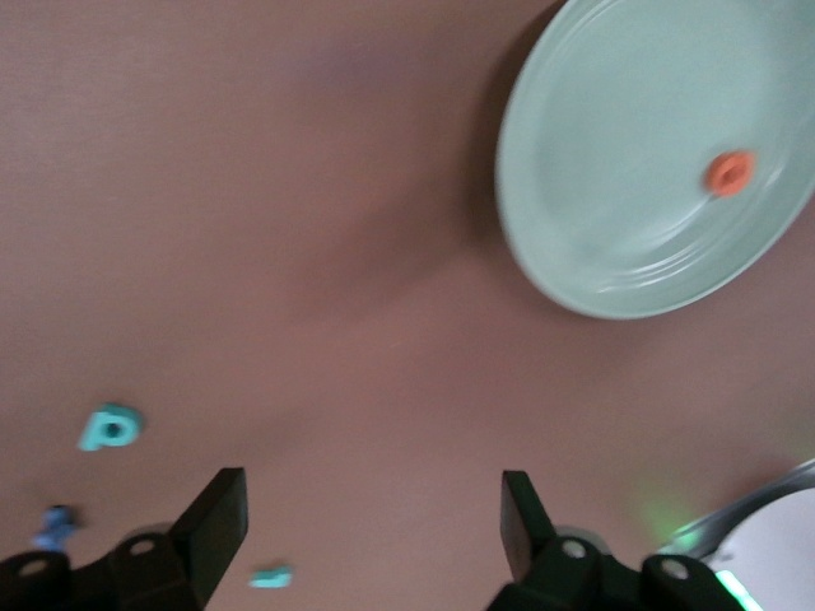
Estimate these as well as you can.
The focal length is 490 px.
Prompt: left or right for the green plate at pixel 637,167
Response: Right

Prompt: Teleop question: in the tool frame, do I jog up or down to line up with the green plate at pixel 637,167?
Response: Up

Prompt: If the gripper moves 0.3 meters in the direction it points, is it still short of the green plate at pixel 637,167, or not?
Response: No

